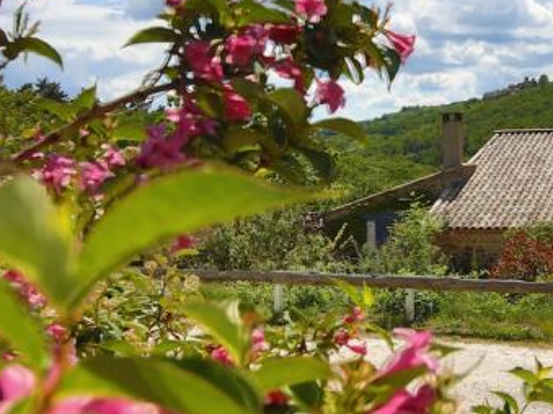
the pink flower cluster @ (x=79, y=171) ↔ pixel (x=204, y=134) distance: 0.13 m
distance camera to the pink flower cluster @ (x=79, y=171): 1.28 m
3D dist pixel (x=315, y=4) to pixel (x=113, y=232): 0.39 m
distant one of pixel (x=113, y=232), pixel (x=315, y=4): Pixel (x=315, y=4)
